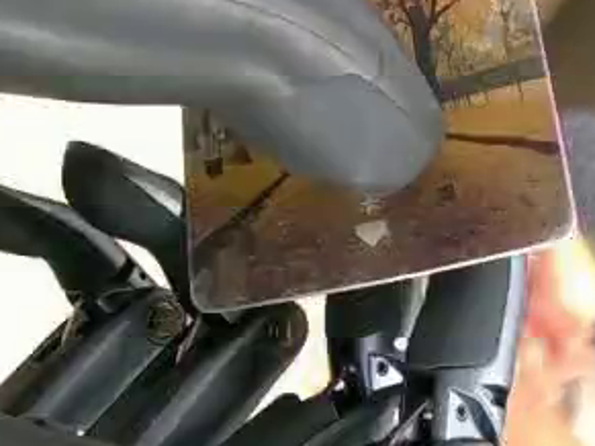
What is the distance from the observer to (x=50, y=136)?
36.0 cm

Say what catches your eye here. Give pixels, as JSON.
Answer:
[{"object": "card", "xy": [483, 160]}]

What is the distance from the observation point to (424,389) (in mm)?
132

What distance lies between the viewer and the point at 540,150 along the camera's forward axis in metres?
0.119

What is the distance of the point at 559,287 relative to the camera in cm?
60.4
